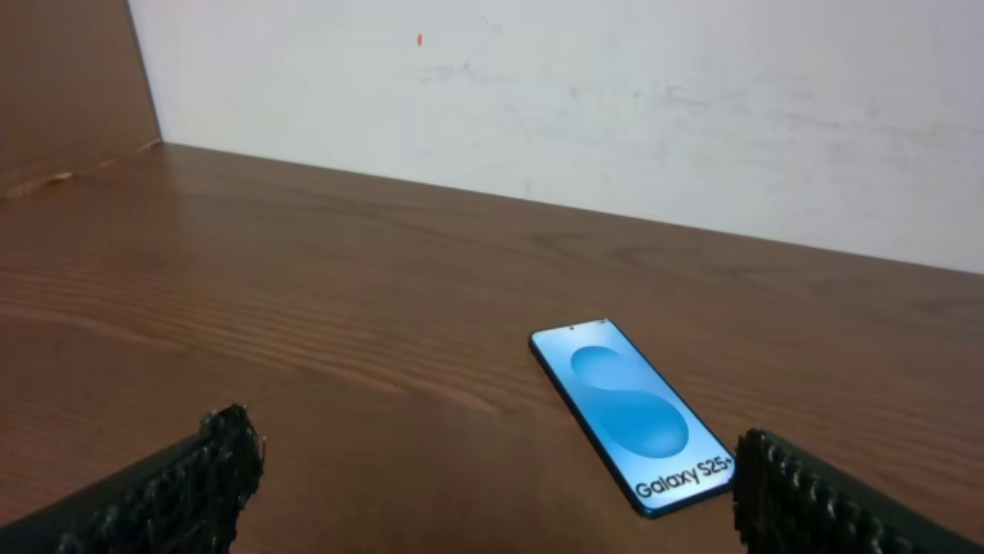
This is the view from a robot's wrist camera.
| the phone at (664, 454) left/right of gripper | right |
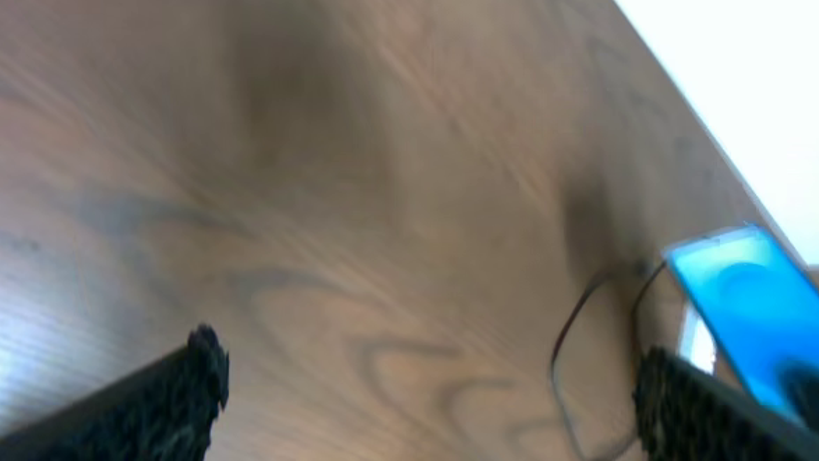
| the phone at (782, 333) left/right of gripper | right |
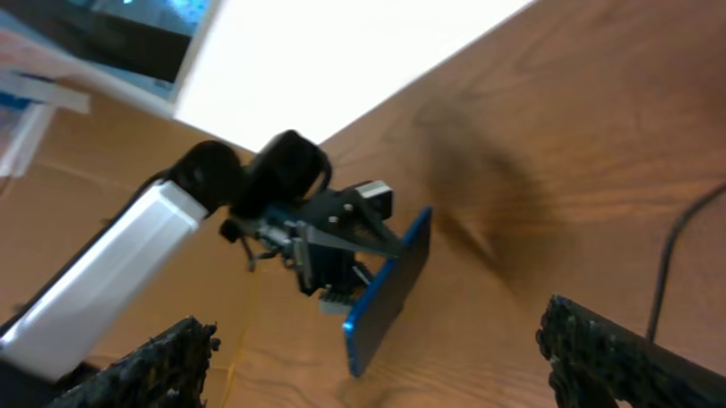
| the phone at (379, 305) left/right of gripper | right |
